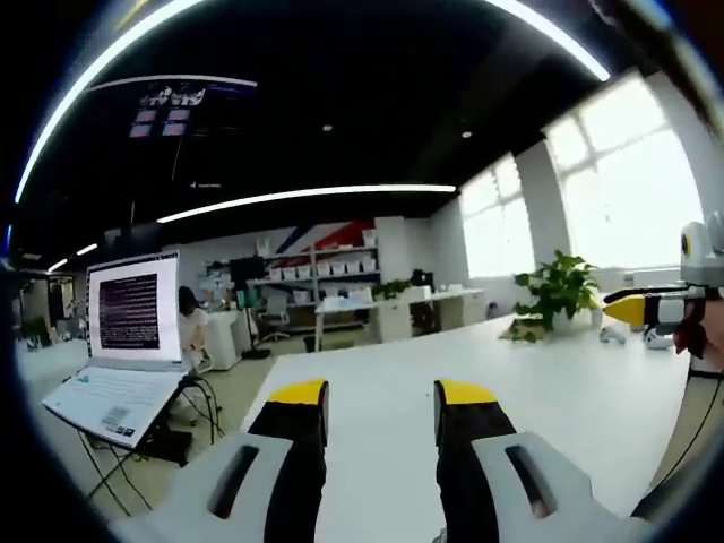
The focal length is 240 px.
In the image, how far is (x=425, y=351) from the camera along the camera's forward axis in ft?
3.11

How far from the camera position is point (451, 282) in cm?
518.5

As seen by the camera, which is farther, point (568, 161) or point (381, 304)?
point (381, 304)

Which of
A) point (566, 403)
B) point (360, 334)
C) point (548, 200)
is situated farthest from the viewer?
point (360, 334)

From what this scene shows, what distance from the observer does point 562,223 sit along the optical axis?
2095mm

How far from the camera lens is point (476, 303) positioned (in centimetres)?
308.3

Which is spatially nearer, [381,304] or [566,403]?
[566,403]

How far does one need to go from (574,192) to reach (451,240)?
10.702 feet

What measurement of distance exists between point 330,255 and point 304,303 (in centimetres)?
128.7

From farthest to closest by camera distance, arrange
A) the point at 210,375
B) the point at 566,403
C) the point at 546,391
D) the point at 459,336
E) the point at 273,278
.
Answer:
the point at 273,278 > the point at 210,375 > the point at 459,336 > the point at 546,391 > the point at 566,403

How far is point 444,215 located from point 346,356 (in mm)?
4907

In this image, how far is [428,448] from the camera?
0.35 m

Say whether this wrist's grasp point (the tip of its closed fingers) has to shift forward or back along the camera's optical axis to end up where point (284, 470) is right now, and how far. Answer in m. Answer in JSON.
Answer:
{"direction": "back", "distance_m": 0.078}

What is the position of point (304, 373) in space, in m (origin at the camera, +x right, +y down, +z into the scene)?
(-0.271, 0.363, 0.804)

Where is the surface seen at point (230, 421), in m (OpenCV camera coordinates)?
(-1.306, 1.285, 1.520)

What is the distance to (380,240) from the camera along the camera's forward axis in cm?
581.1

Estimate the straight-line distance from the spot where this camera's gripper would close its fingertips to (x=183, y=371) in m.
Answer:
0.43

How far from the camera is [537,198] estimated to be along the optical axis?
243.8 centimetres

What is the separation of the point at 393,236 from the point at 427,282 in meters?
2.31

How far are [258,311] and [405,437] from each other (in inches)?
205.03

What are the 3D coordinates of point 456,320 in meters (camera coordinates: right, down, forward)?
(1.135, 0.658, 3.325)

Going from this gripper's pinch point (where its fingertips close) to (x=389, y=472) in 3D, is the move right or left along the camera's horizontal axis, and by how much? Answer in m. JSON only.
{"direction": "right", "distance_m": 0.021}

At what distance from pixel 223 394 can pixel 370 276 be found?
4.14m

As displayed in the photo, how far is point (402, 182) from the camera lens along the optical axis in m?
4.24

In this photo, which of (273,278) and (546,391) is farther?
(273,278)

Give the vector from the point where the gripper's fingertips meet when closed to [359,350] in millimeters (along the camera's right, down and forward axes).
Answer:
(-87, 295, 949)

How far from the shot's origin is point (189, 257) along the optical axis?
4.48 metres
